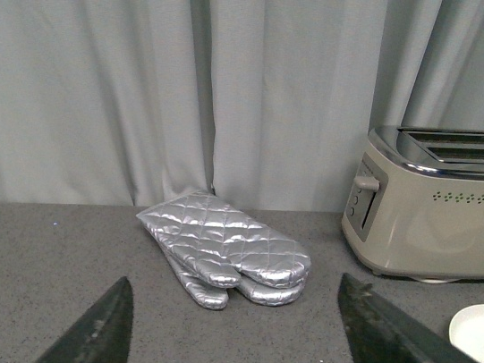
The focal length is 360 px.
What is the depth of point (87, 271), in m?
0.529
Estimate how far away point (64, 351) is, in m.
0.070
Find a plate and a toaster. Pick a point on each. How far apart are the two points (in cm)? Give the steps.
Plate: at (467, 325), depth ≈ 44.6 cm
Toaster: at (413, 221), depth ≈ 46.7 cm
Difference in the image plane ≈ 14.3 cm
Depth difference = 46.7 − 44.6 = 2.1 cm
Distance = √(difference in the image plane² + depth difference²) = √(14.3² + 2.1²) = 14.5 cm
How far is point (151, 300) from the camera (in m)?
0.484
